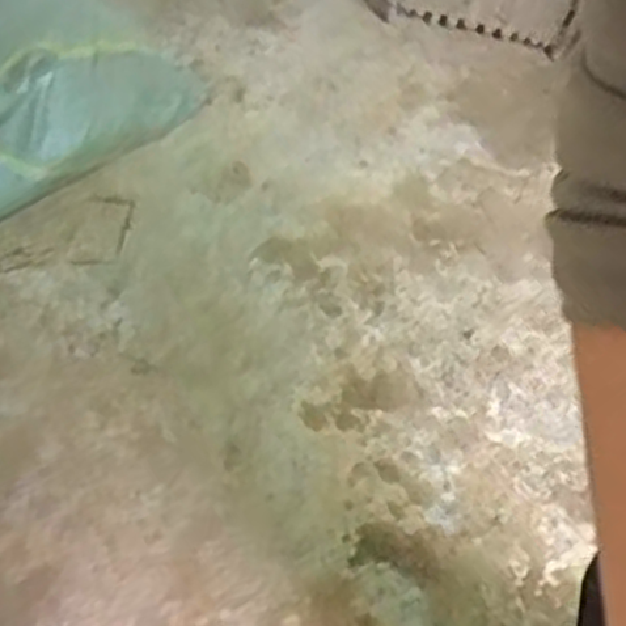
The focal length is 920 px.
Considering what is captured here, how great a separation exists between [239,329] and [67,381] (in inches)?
10.29

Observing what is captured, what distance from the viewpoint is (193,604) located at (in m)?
1.03

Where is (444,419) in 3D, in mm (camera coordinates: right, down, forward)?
(177, 147, 1282)

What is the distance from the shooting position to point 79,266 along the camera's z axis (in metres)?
1.41

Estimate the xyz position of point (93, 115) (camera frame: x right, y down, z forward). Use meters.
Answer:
(-0.364, -0.325, 1.513)

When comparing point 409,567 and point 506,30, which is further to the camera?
point 506,30

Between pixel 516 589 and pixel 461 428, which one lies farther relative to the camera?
pixel 461 428

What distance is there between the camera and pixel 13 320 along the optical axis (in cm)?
129.5

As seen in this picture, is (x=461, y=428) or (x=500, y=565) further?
(x=461, y=428)

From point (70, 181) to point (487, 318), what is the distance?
27.67 inches

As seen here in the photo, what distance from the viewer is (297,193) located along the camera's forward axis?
1560mm

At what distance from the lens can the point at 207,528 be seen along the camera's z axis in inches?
43.25

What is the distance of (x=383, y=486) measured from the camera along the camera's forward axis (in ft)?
3.89

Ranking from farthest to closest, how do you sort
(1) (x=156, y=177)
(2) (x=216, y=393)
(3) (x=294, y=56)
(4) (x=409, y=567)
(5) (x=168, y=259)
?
(3) (x=294, y=56)
(1) (x=156, y=177)
(5) (x=168, y=259)
(2) (x=216, y=393)
(4) (x=409, y=567)

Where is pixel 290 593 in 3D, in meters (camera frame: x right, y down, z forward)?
(-0.028, 0.326, 1.063)

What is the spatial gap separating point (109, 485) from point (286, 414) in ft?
0.86

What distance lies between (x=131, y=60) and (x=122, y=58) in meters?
0.02

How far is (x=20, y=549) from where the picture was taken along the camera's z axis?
3.418 ft

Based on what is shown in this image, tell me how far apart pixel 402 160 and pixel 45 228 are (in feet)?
2.12

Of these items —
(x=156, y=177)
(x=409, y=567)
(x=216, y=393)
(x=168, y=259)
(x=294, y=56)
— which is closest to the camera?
(x=409, y=567)

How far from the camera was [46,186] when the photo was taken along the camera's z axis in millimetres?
1452

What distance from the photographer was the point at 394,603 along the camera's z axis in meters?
1.07

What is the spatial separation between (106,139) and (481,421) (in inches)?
30.08
